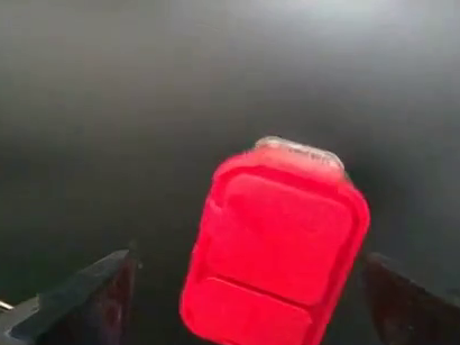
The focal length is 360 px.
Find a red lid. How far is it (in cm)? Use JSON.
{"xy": [277, 264], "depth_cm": 11.5}
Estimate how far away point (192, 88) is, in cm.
19.3
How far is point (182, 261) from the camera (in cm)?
22.2
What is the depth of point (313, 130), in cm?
18.4
